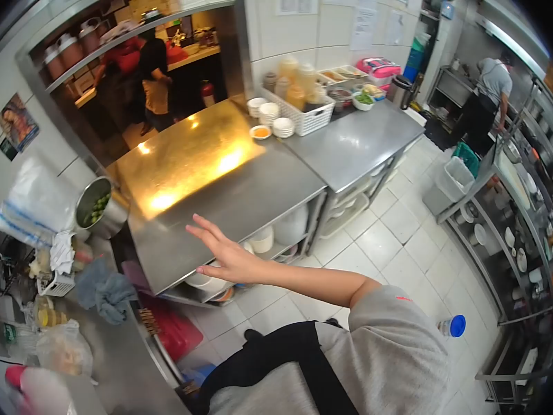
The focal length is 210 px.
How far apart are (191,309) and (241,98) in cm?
119.4

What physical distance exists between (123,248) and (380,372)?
1142 millimetres

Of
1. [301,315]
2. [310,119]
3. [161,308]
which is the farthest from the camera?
[301,315]

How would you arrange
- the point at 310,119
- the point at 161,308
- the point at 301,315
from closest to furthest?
1. the point at 310,119
2. the point at 161,308
3. the point at 301,315

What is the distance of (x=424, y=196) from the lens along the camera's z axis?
58.37 inches

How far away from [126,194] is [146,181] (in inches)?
3.79

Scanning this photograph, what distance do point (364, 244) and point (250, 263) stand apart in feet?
4.159

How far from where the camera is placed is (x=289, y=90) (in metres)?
0.663

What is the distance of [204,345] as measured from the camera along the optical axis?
1.085 meters

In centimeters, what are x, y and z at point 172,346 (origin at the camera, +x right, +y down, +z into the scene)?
(-45.0, 60.8, 70.4)

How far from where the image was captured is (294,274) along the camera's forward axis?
33.6cm

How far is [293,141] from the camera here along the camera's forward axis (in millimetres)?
755

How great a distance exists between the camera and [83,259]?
18.41 inches

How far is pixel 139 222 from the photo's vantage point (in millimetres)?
580

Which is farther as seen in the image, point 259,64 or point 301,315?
point 301,315

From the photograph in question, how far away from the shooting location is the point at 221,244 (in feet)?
1.073

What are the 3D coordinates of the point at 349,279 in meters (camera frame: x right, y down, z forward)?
(0.131, 0.126, 0.349)

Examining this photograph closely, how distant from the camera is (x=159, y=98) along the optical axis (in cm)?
148.2

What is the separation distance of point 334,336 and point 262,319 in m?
1.083

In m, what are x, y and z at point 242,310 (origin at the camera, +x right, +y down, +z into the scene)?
(-0.201, 0.625, 1.172)

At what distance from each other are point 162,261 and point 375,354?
0.506 m

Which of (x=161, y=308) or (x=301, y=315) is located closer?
(x=161, y=308)

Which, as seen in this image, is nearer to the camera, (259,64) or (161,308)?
(259,64)
